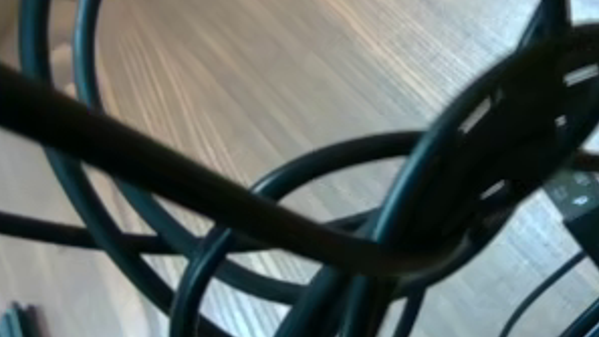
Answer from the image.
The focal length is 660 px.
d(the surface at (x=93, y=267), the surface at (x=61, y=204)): 4in.
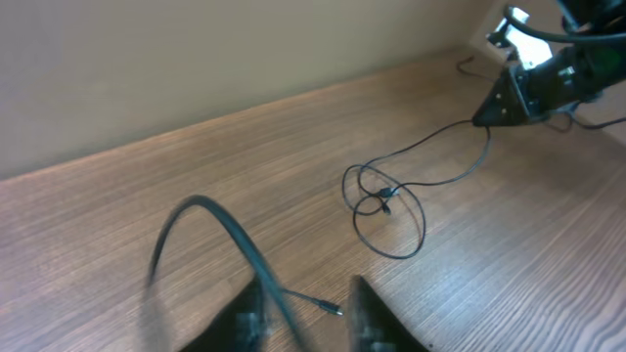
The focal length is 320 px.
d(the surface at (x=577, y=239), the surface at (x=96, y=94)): 32in.
